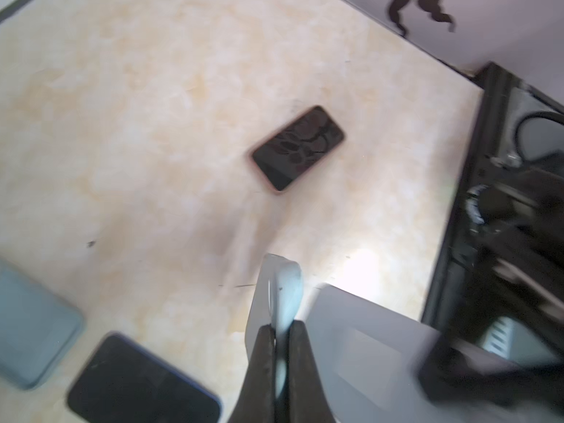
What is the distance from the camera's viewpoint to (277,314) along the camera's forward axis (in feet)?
0.292

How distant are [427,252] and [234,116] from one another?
1.126 feet

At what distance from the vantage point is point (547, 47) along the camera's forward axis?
43.9cm

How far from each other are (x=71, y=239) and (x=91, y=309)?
8.1 centimetres

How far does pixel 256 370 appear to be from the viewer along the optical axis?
2.80 inches

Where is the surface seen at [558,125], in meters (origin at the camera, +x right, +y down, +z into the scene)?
(0.538, -0.157, 0.475)

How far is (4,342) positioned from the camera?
0.251 metres

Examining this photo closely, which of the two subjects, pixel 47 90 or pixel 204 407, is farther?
pixel 47 90

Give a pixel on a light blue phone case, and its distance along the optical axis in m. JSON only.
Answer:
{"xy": [283, 287], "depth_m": 0.093}

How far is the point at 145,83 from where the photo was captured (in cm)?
34.5

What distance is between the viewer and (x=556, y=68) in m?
0.459

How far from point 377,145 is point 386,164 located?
3.2cm

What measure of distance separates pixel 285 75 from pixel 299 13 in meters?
0.137

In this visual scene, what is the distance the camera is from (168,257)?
0.980 ft

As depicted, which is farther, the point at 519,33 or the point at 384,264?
the point at 519,33

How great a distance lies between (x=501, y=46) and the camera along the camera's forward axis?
46.8 cm

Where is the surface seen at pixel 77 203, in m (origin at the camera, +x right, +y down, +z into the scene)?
(-0.250, -0.009, 0.293)

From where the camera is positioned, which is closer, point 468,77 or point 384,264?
point 384,264
